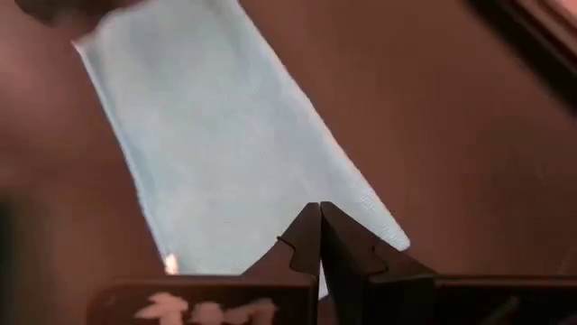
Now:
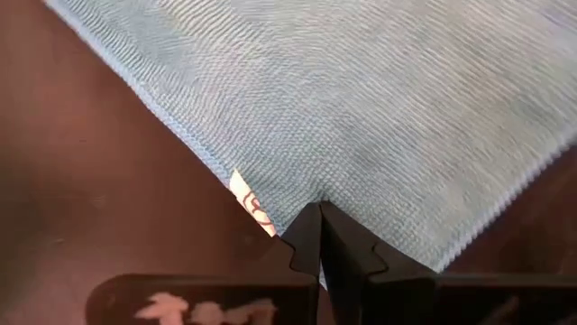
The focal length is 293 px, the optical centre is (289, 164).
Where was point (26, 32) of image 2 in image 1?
[120, 232]
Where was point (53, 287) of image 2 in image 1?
out of view
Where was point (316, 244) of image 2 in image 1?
on the gripper
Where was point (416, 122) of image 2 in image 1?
hidden
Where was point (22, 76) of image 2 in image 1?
[118, 258]
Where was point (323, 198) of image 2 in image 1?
moved
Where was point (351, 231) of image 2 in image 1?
on the gripper
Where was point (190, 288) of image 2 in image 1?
on the gripper
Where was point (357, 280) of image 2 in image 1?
on the gripper
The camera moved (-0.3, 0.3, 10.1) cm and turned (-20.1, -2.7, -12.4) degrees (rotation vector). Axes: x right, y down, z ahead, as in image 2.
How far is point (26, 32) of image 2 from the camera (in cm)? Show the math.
In image 1: (120, 232)
Lens distortion: small
Corrected for the turn = (120, 232) rotated by (20.1, 2.7, 12.4) degrees = (138, 93)
Shift in x = 138 - 26 = 112 px
Pixels from centre = 138 - 289 = -151 px
Depth = (focal length * move right - pixels from centre * move ahead) / shift = (293 * (-0.3) - (-151) * 10.1) / 112 = (-87.9 - (-1525.1)) / 112 = 1437.2 / 112 = 12.8 cm
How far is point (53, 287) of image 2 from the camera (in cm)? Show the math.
In image 1: out of view, so can't triangulate
Depth ~ 13.1 cm
